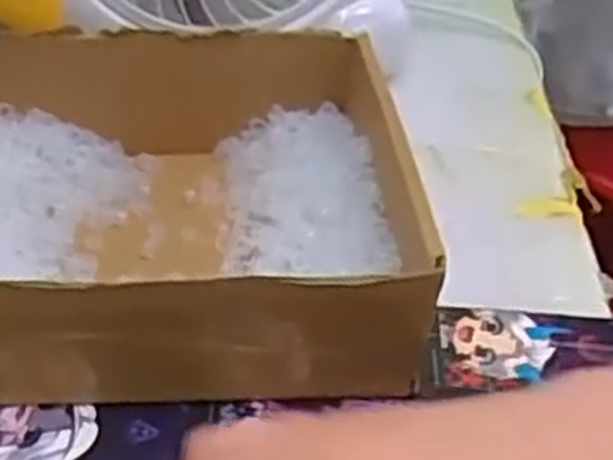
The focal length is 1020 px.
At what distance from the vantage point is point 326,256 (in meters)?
0.434

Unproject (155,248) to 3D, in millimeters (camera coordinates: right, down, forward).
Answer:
(-69, 9, 464)

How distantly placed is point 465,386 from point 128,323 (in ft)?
0.491

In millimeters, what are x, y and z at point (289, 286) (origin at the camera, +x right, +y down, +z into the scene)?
(-6, 21, 368)

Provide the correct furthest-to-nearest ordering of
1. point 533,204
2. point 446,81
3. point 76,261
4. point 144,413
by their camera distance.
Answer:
point 446,81
point 533,204
point 76,261
point 144,413

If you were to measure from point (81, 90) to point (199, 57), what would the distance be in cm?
6.0

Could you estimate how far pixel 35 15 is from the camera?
0.477 meters

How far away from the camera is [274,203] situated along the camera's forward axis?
473 mm

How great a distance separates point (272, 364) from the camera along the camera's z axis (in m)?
0.396

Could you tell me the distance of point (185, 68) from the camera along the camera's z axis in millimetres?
489

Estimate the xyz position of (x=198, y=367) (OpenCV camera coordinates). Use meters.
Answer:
(-0.042, 0.053, 0.392)

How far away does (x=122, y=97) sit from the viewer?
49.7cm

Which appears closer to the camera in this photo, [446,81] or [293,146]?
[293,146]

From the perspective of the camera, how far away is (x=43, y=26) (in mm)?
482

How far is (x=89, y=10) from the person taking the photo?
1.636ft

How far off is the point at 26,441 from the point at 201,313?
88 millimetres

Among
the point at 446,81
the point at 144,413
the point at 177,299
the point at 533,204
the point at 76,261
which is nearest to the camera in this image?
the point at 177,299

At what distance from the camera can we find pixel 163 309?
36.4 centimetres

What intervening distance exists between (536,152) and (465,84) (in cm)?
5.9

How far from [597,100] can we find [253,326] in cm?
73.4

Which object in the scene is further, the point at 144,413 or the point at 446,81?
the point at 446,81

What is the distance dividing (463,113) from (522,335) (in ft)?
0.519

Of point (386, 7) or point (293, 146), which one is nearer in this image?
point (293, 146)
